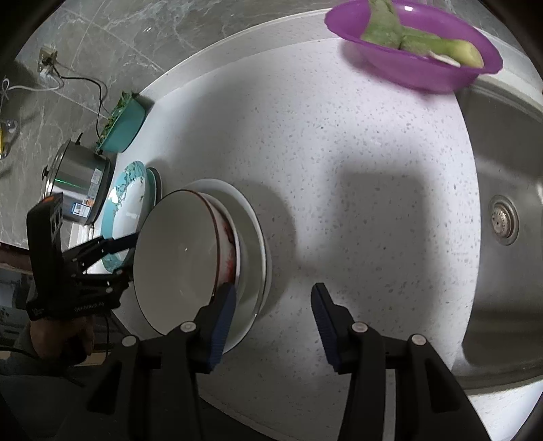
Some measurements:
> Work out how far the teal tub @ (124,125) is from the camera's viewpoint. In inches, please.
About 15.9 in
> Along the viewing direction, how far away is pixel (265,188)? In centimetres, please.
About 21.3 cm
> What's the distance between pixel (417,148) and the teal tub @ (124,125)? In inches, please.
About 25.2 in
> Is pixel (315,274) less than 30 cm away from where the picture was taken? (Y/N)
Y
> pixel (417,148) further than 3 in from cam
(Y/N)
Y
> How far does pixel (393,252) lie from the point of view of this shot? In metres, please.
About 0.146 m
